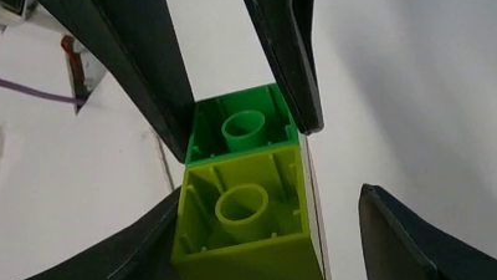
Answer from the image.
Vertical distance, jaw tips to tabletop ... 153mm
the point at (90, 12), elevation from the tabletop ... 214mm
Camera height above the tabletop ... 263mm
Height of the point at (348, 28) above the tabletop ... 0mm
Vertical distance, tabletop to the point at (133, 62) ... 200mm
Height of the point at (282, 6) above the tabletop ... 182mm
